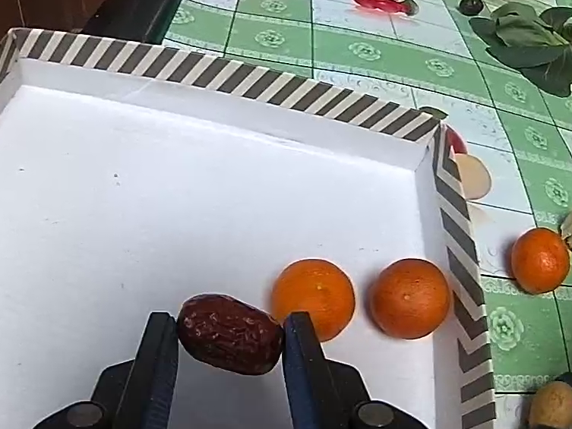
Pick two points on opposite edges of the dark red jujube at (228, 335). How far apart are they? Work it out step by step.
True span: about 1.8 cm
Opposite edges: (218, 367), (240, 301)
Apparent span = sqrt((240 - 218)^2 + (367 - 301)^2) = 70 px
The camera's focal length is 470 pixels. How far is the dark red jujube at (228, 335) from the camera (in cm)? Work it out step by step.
Distance from the camera = focal length * true span / apparent span = 470 * 1.8 / 70 = 12.1 cm
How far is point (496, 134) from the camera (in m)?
0.271
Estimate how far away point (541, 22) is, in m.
0.335
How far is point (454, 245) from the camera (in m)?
0.179
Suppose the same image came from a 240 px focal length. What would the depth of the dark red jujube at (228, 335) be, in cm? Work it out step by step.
Distance from the camera = focal length * true span / apparent span = 240 * 1.8 / 70 = 6.2 cm
